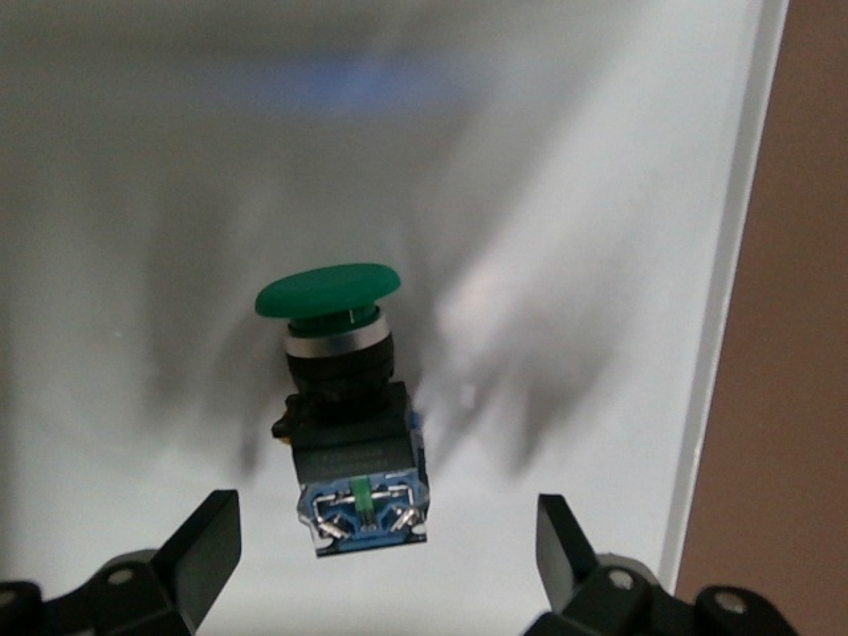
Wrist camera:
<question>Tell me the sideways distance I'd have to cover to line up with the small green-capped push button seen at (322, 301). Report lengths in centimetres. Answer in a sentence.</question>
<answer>To be in line with the small green-capped push button seen at (322, 301), the fingertips should slide 1.6 cm to the left.</answer>
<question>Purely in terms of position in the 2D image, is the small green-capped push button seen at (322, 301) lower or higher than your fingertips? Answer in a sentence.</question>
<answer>The small green-capped push button seen at (322, 301) is higher in the 2D image.</answer>
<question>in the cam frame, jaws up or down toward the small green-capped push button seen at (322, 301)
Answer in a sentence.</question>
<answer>In the camera picture, the vertical way to aim at the small green-capped push button seen at (322, 301) is up.</answer>
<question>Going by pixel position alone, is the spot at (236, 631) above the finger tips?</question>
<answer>No.</answer>
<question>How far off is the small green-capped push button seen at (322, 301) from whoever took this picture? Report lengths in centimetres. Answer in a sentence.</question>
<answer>Looking through the camera, the small green-capped push button seen at (322, 301) is about 12.9 cm away.</answer>
